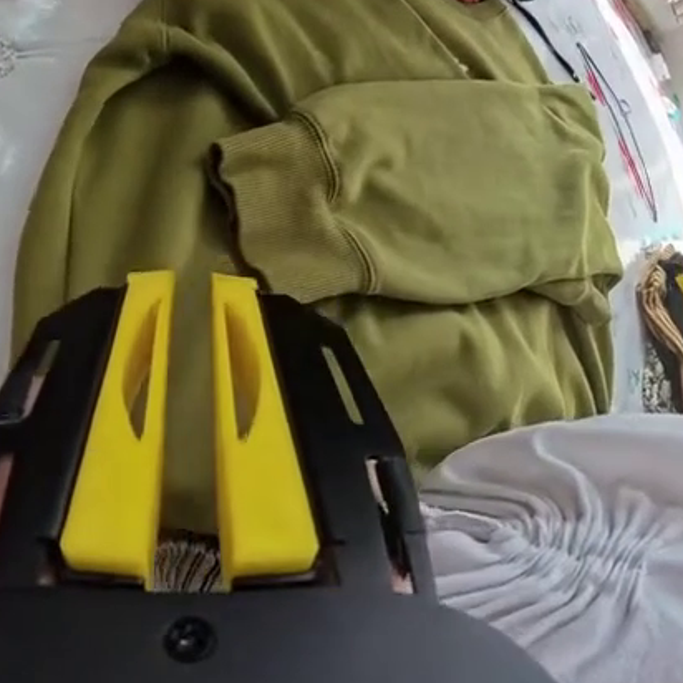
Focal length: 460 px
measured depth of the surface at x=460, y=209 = 14.5 inches.
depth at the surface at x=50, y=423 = 2.8 inches.
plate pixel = Not in this picture.
